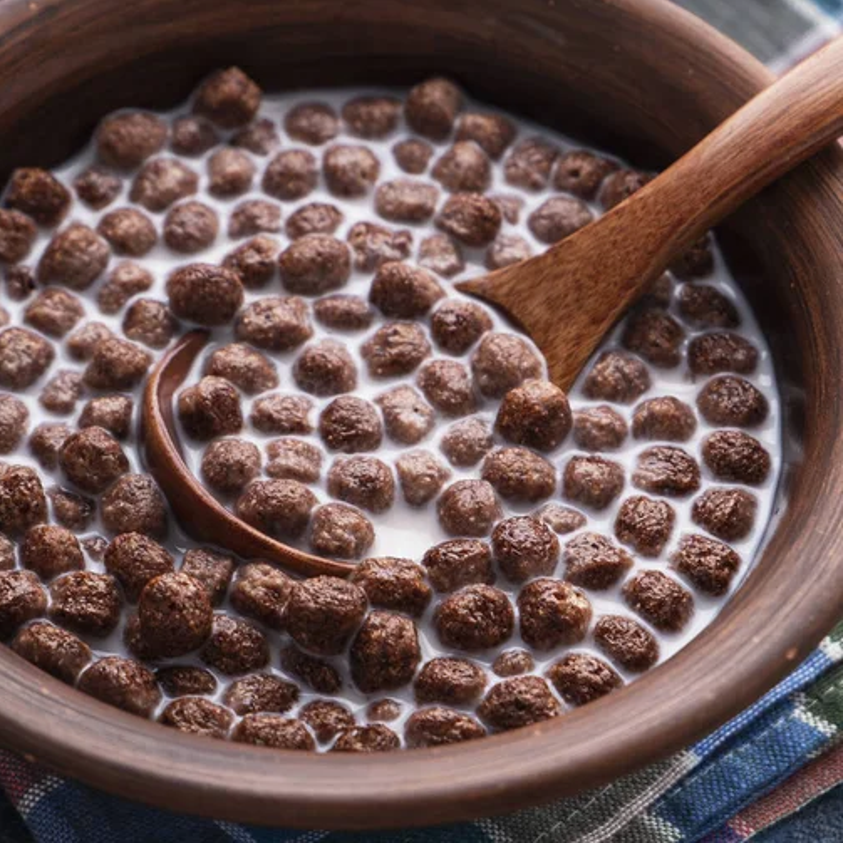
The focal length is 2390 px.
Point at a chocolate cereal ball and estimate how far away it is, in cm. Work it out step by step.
Location: (171, 615)
Edge pixels: (151, 656), (191, 579)
Size in the image = √((191 - 151)² + (656 - 579)²) = 87 px
True size ≈ 1.3 cm
Depth = focal length · true size / size in the image = 2390 · 1.3 / 87 = 35.7 cm
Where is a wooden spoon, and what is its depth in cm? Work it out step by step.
Location: (191, 486)
Edge pixels: (146, 382), (307, 575)
Size in the image = √((307 - 146)² + (575 - 382)²) = 251 px
True size ≈ 3.9 cm
Depth = focal length · true size / size in the image = 2390 · 3.9 / 251 = 37.1 cm
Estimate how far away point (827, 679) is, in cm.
38.7
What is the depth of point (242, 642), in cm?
36.0
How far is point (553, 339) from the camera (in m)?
0.393
